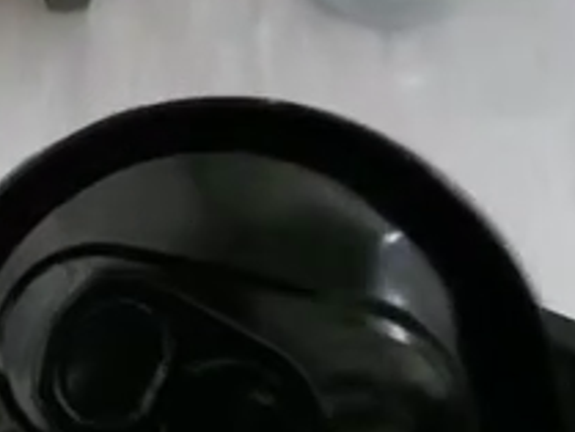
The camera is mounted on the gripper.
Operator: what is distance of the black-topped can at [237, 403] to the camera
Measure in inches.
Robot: The depth is 3.0 in.
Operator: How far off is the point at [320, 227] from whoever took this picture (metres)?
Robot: It's roughly 0.079 m from the lens.
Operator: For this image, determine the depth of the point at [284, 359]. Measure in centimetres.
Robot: The point at [284, 359] sits about 7.7 cm away.
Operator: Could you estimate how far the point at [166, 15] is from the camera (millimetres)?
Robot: Looks like 230 mm.
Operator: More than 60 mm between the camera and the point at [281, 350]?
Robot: Yes.
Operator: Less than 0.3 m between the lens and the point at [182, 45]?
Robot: Yes.
